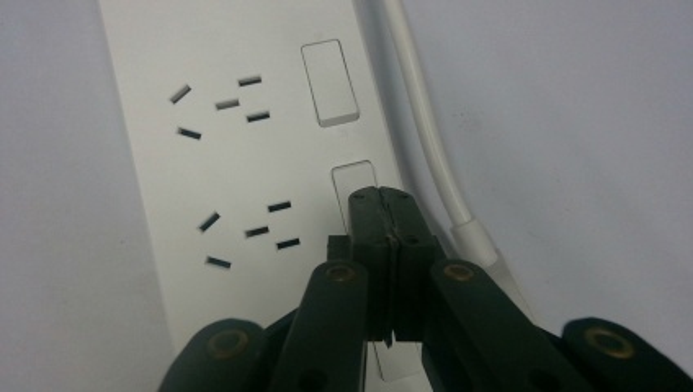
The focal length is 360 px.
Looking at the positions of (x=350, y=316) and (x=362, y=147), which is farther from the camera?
(x=362, y=147)

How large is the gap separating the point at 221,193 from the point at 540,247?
128 millimetres

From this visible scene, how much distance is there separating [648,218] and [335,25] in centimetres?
15.3

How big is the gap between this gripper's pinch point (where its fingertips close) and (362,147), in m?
0.024

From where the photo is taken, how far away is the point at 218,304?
0.114 m

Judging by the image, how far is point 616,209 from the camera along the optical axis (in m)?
0.151

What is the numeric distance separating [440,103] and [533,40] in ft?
0.169

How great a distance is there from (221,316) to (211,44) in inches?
3.54

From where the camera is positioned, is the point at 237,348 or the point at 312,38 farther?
the point at 312,38

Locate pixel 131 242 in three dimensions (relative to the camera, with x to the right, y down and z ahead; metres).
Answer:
(-0.082, 0.018, 0.135)

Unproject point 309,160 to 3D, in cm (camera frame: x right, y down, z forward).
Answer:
(-1.2, -1.2, 11.8)

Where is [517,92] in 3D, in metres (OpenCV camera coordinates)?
(0.073, -0.044, 0.151)

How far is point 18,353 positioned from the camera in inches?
5.11

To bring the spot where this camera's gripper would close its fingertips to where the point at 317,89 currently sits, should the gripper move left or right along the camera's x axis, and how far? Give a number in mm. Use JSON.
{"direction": "left", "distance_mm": 18}

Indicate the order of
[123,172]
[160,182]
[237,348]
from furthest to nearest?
[123,172] > [160,182] > [237,348]

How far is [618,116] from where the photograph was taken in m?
0.154

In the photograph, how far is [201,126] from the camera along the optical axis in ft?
0.384

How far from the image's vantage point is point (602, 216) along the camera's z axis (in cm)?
15.1

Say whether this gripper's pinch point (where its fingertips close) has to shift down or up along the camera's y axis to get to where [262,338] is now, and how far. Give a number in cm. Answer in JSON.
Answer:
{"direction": "down", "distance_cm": 1.7}

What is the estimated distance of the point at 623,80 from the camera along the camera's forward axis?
0.155 metres

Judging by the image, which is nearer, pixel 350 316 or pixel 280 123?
pixel 350 316

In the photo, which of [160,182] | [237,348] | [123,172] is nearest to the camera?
[237,348]

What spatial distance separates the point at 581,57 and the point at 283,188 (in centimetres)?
14.2

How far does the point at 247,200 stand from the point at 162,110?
41 mm

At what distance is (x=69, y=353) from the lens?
5.16 inches

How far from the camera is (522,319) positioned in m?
0.058

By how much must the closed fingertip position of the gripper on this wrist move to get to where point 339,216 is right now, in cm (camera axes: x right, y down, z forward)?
(-1.1, 0.0, 0.6)
